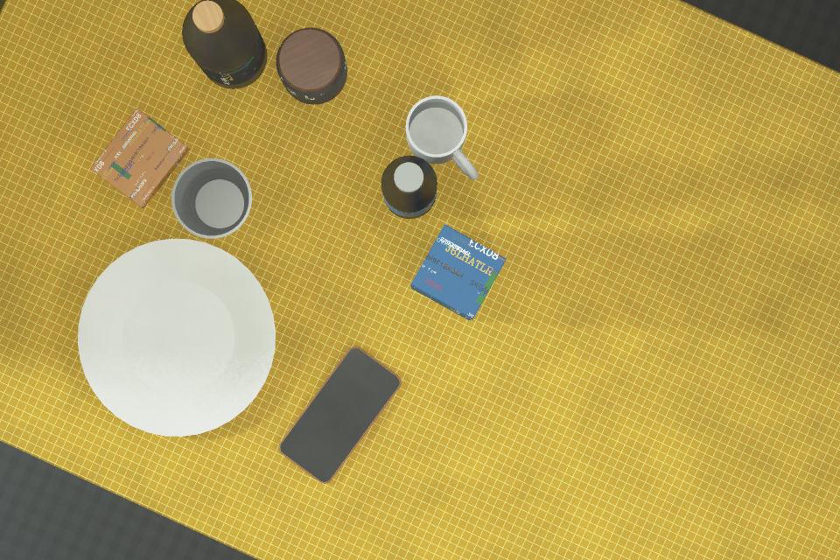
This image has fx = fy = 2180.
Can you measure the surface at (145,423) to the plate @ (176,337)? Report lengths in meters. 0.10 m.
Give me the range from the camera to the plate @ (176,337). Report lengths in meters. 2.44 m.
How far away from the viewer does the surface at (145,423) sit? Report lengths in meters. 2.42 m.
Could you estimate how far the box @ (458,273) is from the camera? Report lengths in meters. 2.26 m.
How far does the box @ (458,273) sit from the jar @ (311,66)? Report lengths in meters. 0.28 m.
